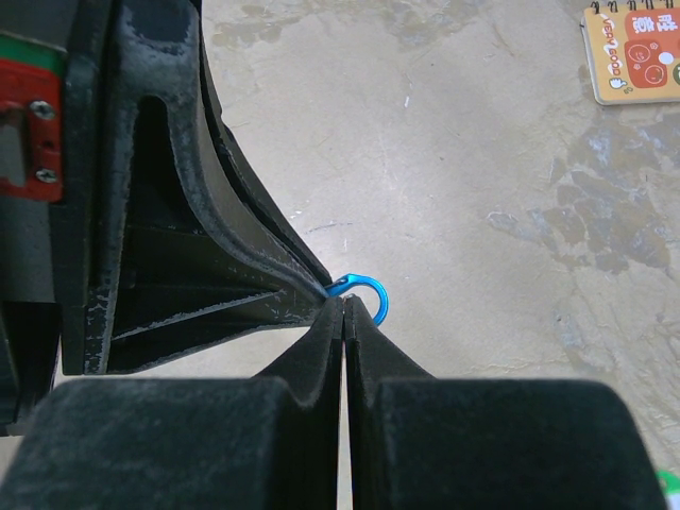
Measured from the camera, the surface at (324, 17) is 33.8 cm away.
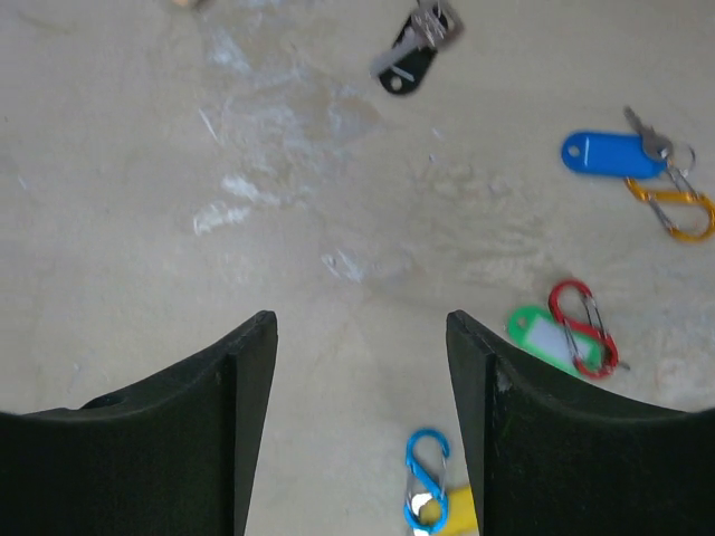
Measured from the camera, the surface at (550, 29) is 22.1 cm away.
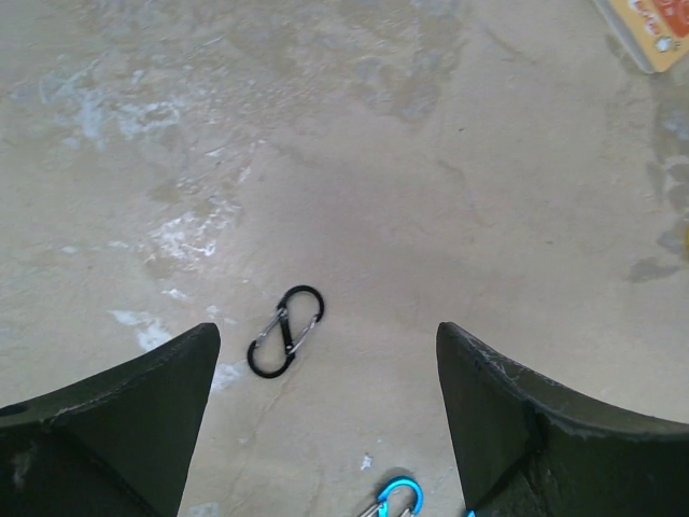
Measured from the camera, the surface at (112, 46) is 21.1 cm away.
